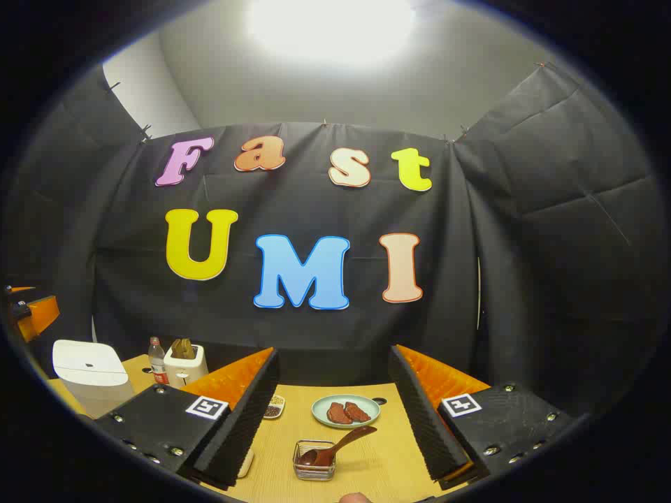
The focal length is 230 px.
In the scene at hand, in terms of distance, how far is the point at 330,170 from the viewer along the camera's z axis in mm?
988

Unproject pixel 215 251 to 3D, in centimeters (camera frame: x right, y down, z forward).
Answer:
(-48.2, 0.0, 81.3)

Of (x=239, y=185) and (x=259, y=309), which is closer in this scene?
(x=259, y=309)

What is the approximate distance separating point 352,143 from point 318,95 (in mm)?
1775

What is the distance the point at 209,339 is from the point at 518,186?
4.616 ft

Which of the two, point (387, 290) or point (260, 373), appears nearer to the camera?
point (260, 373)

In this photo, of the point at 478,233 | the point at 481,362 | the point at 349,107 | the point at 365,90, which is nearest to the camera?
the point at 481,362

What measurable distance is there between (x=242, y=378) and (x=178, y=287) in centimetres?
89.2

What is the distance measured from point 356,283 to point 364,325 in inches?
7.35

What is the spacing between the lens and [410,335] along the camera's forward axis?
31.91 inches

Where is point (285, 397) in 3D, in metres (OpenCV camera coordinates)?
(-0.170, 0.563, 0.595)

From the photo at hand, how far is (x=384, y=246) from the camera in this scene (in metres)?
0.911

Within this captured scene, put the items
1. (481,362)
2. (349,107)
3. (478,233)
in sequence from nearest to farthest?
(481,362) → (478,233) → (349,107)

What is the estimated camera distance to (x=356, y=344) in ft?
2.606

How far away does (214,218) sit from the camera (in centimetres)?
84.1

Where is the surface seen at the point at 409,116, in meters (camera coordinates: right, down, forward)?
(0.903, -1.885, 2.174)

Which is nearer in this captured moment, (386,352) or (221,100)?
(386,352)

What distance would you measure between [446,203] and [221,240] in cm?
102.8

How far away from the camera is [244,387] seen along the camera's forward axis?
9.0cm

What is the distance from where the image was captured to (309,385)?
72.9cm

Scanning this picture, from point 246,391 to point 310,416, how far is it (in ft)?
2.030

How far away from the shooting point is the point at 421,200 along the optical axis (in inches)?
39.04

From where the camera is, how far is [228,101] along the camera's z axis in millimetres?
2072
